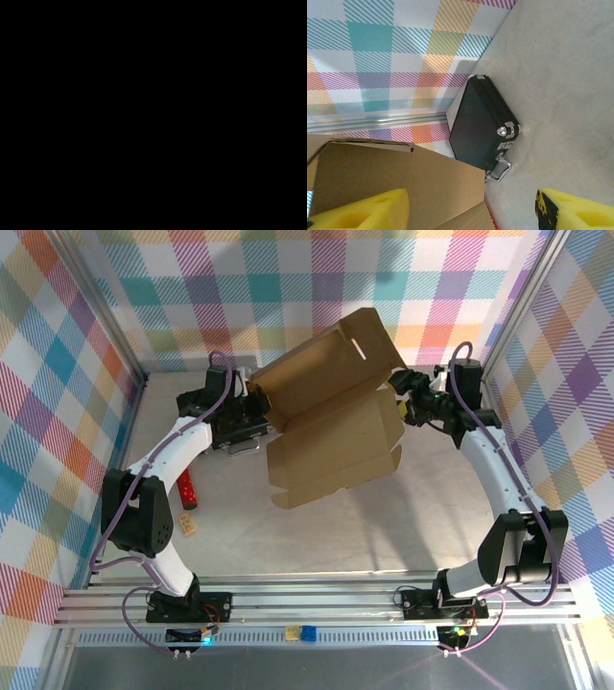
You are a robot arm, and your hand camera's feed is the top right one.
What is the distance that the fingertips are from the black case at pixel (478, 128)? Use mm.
about 427 mm
